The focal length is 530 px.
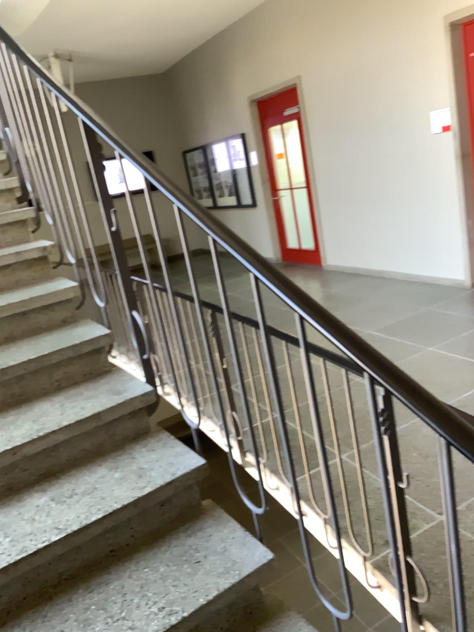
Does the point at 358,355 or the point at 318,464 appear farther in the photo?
the point at 318,464

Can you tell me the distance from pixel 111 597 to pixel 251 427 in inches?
74.4

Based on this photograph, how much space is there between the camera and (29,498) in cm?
155

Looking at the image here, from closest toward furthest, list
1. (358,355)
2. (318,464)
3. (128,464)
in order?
(358,355)
(128,464)
(318,464)

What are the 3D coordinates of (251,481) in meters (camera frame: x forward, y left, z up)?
(3.05, -0.09, -0.99)

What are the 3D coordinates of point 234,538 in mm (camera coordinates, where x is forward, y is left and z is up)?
(1458, 4, -630)

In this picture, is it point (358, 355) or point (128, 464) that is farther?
point (128, 464)

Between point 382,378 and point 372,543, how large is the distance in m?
1.30

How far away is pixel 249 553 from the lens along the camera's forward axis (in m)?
1.39

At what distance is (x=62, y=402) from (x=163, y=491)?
541 millimetres

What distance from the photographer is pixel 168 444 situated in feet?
5.73

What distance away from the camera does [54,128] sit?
1973mm

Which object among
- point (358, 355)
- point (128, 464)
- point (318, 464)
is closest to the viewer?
point (358, 355)

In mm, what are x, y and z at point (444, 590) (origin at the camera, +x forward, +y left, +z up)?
(1711, -673, -907)

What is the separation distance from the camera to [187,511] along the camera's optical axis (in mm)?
1608

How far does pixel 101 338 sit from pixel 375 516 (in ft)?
4.04

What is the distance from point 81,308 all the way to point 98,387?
1.56ft

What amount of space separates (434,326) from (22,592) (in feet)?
12.2

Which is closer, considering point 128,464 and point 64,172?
point 128,464

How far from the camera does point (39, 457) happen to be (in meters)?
1.65

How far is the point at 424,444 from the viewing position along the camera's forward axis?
8.61 feet

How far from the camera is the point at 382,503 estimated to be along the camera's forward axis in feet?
6.06

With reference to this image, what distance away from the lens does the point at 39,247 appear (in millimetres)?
2490
